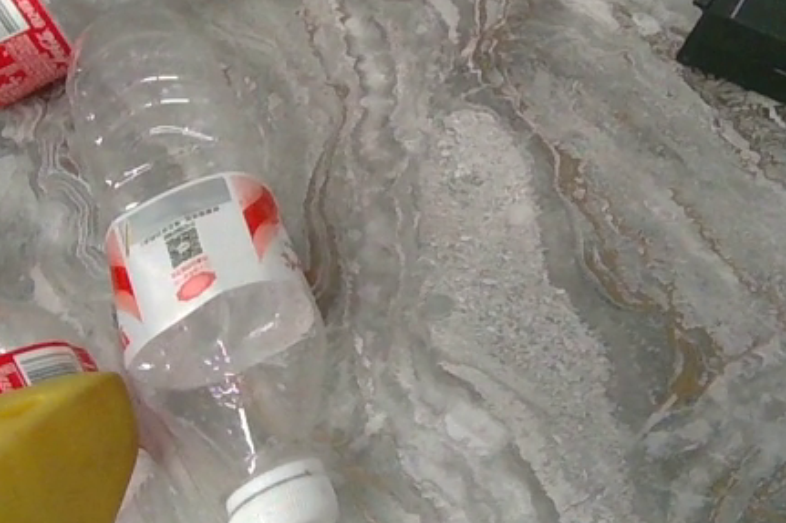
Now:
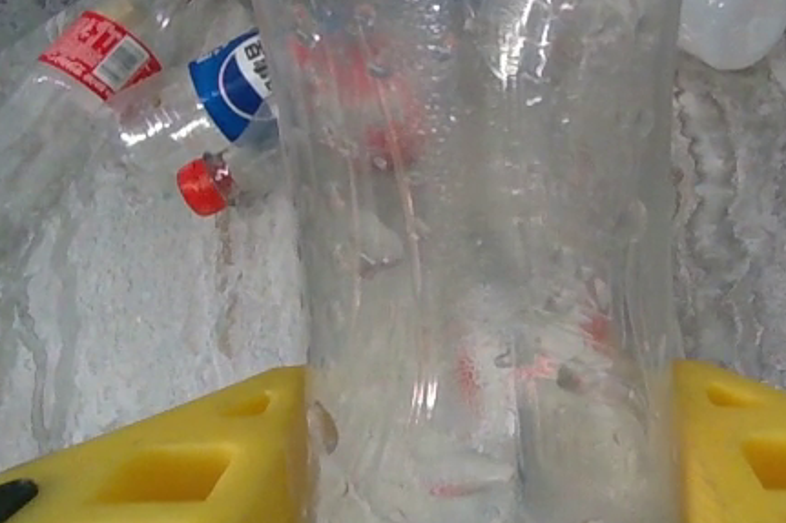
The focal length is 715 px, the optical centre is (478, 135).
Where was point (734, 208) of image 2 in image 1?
[394, 115]
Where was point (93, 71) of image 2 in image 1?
out of view
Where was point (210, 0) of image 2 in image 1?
out of view
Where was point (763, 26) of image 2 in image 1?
out of view
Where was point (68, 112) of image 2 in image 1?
out of view
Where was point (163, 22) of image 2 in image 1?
out of view
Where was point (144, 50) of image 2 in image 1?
out of view
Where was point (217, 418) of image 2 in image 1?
on the gripper
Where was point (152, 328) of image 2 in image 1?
out of view
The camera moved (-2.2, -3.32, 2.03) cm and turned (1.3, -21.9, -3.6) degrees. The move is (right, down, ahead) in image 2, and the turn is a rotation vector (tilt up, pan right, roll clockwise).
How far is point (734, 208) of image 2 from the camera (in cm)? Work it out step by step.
Match in image 1: (394, 115)
Lens distortion: small
With the camera's turn undone = (394, 115) rotated by (-1.3, 21.9, 3.6) degrees = (673, 135)
Disparity in y = 135 - 208 = -73 px
Pixels from centre = 135 - 135 = 0 px
Depth = (focal length · move down - pixels from centre · move ahead) / disparity = (715 · (-3.32) - 0 · 2.03) / (-73) = (-2373.8 - 0) / (-73) = -2373.8 / (-73) = 32.5 cm
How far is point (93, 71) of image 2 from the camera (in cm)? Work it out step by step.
Match in image 1: out of view, so can't triangulate
Depth ≈ 45.2 cm
